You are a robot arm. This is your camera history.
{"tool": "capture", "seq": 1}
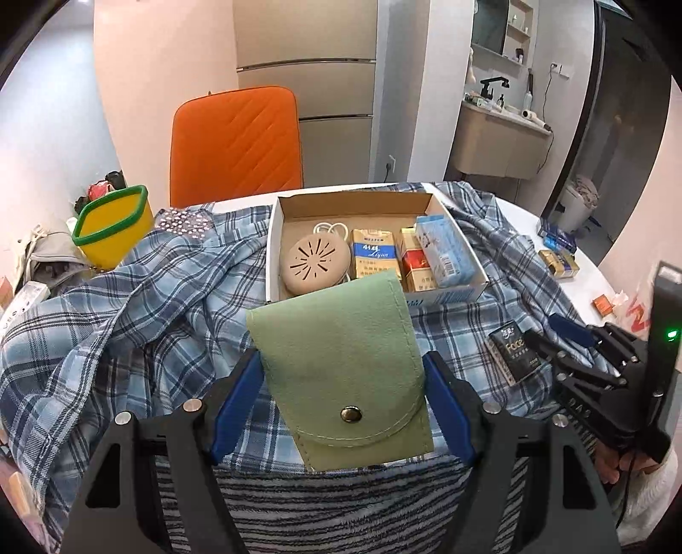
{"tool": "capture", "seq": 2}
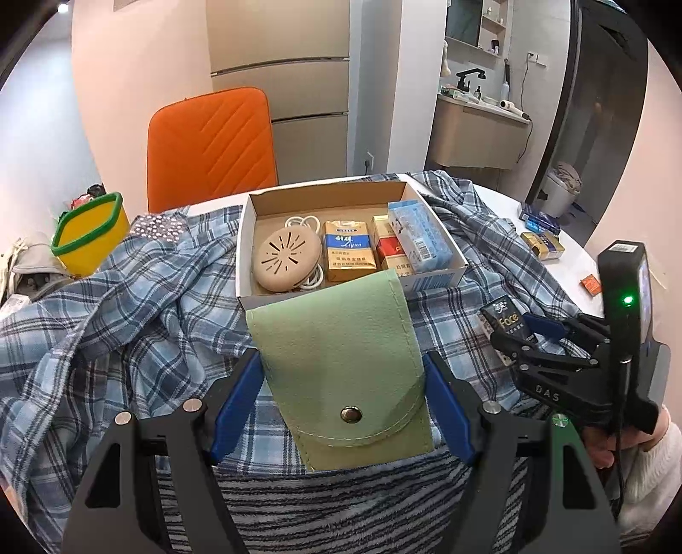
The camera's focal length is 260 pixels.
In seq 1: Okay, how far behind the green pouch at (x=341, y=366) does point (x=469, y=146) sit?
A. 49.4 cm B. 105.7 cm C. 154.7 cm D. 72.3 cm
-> B. 105.7 cm
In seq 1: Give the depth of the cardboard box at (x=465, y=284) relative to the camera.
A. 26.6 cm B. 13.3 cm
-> A. 26.6 cm
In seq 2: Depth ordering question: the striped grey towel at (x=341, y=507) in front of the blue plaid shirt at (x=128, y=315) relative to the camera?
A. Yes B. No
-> A. Yes
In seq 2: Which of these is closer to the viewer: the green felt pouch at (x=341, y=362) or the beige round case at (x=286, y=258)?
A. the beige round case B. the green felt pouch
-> B. the green felt pouch
